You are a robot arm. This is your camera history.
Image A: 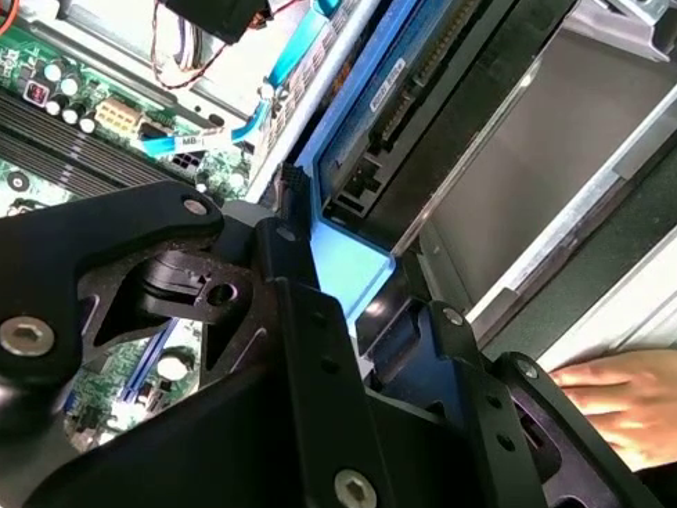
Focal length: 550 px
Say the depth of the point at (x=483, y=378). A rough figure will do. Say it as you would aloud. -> ten centimetres
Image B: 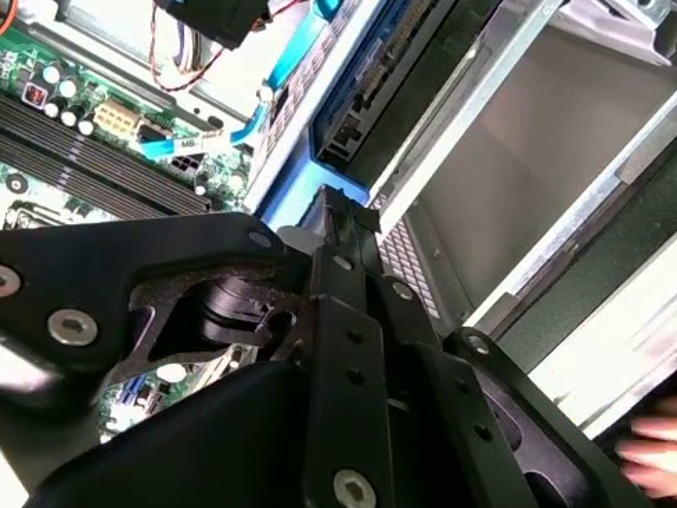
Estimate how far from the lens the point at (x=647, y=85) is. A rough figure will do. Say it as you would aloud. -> sixteen centimetres
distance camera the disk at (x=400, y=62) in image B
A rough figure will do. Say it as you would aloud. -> fifteen centimetres
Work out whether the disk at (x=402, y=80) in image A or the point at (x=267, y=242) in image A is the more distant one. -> the disk at (x=402, y=80) in image A
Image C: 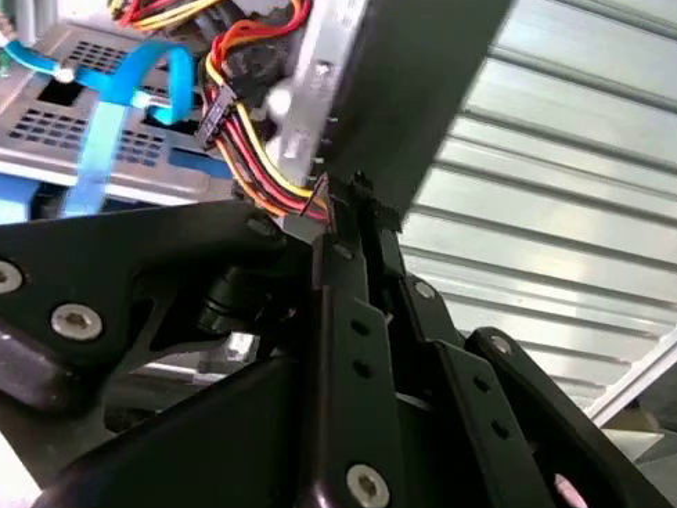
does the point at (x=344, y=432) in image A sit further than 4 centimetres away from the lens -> yes
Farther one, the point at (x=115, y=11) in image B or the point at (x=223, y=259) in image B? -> the point at (x=115, y=11) in image B
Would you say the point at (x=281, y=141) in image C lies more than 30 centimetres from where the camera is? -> no
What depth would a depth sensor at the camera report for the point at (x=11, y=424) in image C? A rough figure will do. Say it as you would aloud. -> six centimetres
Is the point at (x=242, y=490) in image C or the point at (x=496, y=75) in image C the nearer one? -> the point at (x=242, y=490) in image C
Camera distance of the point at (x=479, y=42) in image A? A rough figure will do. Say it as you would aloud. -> thirteen centimetres
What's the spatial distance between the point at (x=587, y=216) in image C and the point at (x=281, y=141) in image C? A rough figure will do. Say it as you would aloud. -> thirty-two centimetres
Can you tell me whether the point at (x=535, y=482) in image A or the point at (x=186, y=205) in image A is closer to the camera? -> the point at (x=535, y=482) in image A
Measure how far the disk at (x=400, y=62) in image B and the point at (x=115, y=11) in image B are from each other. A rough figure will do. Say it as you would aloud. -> nineteen centimetres
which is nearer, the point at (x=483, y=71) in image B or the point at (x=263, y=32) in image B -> the point at (x=483, y=71) in image B
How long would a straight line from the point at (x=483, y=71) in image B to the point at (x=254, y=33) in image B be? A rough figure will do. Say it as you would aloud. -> sixteen centimetres
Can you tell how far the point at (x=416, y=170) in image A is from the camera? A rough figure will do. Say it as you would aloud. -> fourteen centimetres
